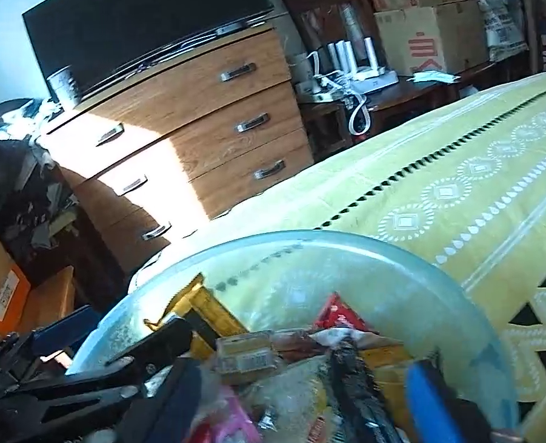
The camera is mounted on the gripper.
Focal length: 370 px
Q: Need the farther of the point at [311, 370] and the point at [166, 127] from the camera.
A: The point at [166, 127].
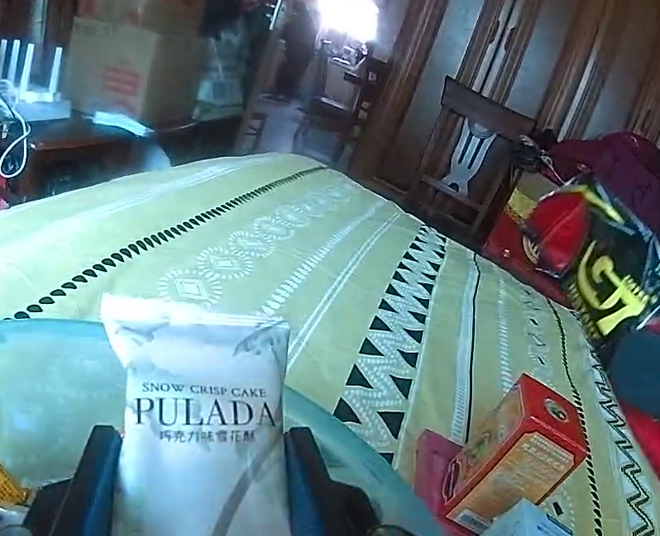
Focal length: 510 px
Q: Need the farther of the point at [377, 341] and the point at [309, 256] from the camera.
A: The point at [309, 256].
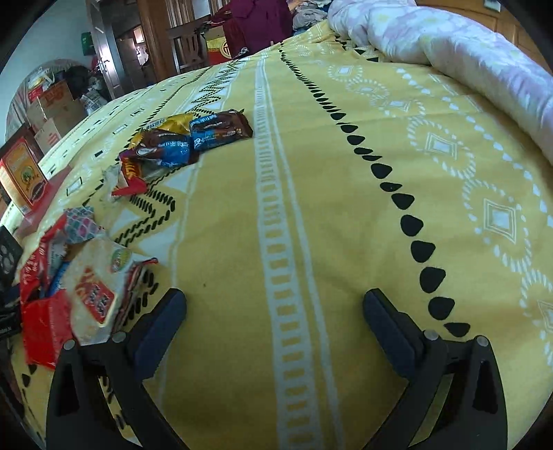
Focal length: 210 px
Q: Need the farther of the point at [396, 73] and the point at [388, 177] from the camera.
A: The point at [396, 73].
